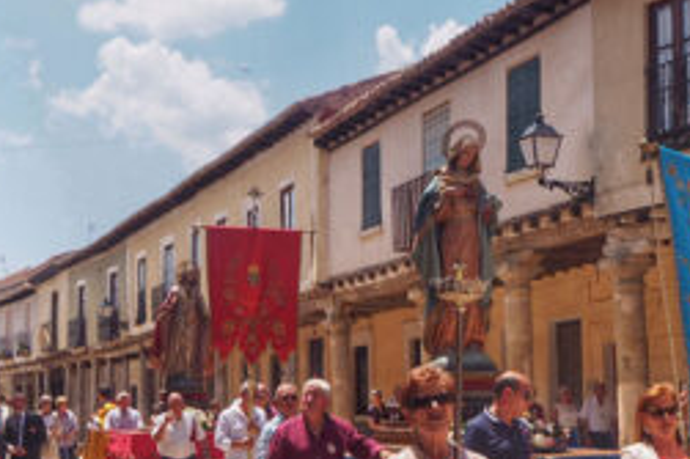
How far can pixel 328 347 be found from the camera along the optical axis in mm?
24470

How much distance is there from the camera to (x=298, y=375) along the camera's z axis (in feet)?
95.9

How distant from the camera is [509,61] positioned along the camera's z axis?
670 inches

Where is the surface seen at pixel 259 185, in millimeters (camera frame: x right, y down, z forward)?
(-1954, -1018, 28541)

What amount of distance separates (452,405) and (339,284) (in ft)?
61.9

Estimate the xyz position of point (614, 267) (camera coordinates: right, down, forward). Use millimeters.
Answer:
(3196, 448, 13778)

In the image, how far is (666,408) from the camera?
509 centimetres

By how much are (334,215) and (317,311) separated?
2.38m

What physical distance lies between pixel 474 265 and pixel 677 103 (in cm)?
593

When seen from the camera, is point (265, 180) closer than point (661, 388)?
No

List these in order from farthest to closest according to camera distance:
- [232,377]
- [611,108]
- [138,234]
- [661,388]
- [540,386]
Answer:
[138,234] → [232,377] → [540,386] → [611,108] → [661,388]

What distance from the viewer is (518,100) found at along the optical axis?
1681cm

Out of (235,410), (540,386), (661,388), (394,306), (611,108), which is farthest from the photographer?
(394,306)

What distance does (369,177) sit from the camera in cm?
2222

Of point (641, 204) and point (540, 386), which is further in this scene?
point (540, 386)

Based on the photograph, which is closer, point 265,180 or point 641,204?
point 641,204

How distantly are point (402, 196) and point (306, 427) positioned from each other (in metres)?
12.4

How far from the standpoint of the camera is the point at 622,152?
554 inches

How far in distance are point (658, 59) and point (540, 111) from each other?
100 inches

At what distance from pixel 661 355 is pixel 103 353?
29695mm

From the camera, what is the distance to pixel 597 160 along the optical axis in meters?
14.5

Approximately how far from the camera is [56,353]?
48771 millimetres

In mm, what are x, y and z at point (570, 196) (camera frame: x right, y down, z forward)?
(2891, -434, 15002)
